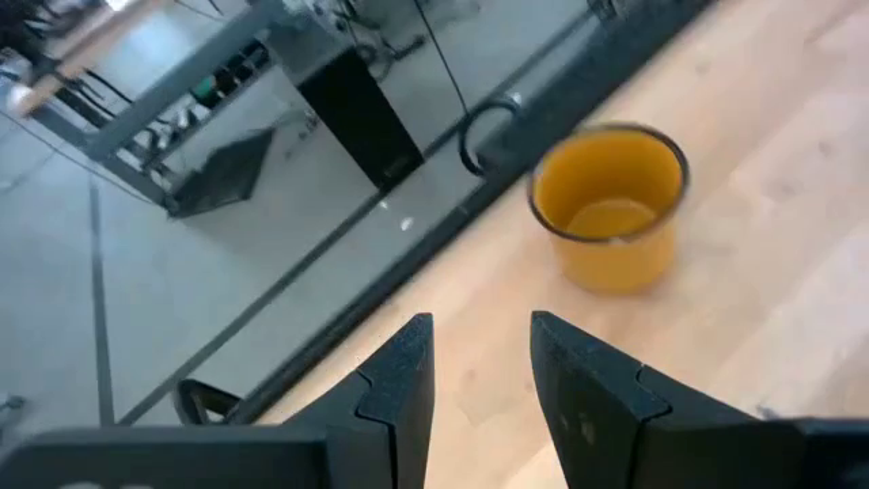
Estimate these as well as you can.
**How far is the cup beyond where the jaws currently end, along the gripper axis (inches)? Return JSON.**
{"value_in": 11.3}

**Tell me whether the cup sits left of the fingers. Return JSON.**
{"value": false}

